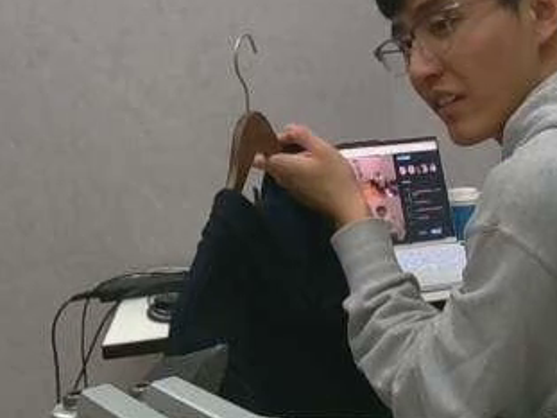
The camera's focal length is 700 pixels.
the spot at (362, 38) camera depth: 165cm
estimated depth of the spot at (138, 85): 162cm
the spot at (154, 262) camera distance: 168cm
